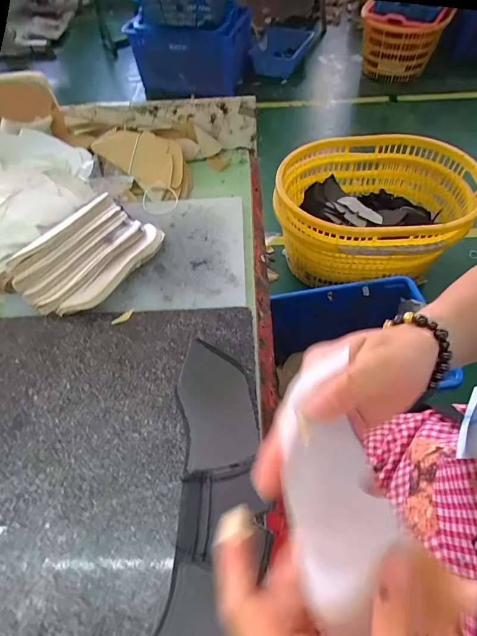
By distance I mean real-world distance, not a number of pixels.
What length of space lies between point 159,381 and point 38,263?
19.8 centimetres

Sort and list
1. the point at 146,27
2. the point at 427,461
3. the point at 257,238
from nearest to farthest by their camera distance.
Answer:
the point at 427,461 < the point at 257,238 < the point at 146,27

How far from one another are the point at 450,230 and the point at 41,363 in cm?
108.6

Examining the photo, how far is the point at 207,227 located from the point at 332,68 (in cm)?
223.5

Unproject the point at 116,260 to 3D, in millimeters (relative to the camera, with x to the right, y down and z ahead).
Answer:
(-147, -70, 461)

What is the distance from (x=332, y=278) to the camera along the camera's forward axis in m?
1.288

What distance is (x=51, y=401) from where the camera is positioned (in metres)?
0.390

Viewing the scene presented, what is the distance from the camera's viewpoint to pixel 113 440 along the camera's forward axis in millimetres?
363

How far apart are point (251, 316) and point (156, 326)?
110 mm

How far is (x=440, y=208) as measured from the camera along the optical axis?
133.4 cm

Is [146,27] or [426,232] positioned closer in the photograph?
[426,232]

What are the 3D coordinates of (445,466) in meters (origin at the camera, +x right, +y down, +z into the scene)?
(0.157, 0.113, 0.287)

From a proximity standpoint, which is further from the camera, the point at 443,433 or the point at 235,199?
the point at 235,199

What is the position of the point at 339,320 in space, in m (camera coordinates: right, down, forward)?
(0.235, 0.006, 0.885)

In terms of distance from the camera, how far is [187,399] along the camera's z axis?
37.3cm

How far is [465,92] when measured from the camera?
2.154 m

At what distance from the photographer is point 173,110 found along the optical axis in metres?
0.614

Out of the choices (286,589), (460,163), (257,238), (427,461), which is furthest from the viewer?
(460,163)

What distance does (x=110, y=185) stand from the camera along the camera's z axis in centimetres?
58.7

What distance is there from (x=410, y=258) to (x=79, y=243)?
39.05 inches

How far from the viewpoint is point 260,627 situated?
0.578ft

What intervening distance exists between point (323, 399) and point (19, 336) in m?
0.384
